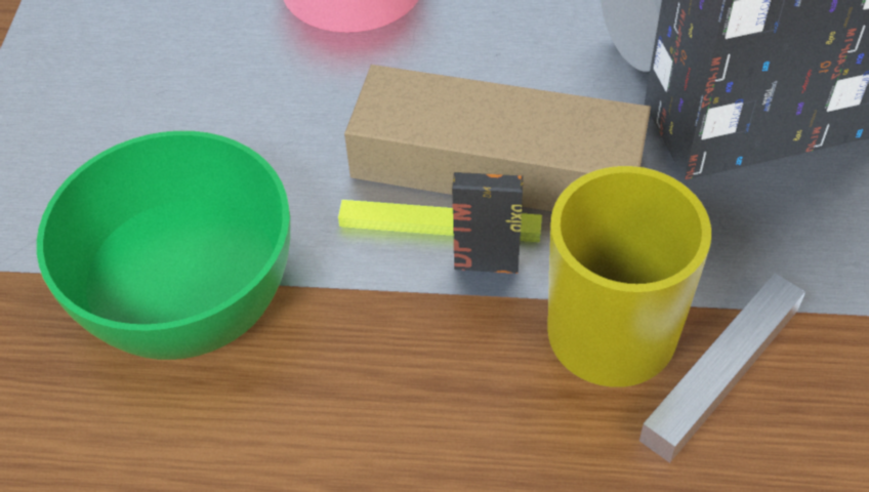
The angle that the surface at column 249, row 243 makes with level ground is 0 deg.
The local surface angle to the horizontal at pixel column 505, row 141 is 0 deg.
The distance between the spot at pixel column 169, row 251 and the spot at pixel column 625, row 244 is 18.0 centimeters.
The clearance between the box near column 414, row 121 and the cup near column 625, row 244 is 2.6 centimeters.
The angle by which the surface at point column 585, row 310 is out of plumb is 2 deg.
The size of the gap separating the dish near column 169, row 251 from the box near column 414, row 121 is 3.4 centimeters.
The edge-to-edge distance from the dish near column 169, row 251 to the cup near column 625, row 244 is 9.7 centimeters.
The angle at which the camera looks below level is 53 deg.
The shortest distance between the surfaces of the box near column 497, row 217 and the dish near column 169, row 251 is 6.1 centimeters.
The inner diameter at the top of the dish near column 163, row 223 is 8.9 centimeters.
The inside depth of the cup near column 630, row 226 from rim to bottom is 6.2 centimeters.
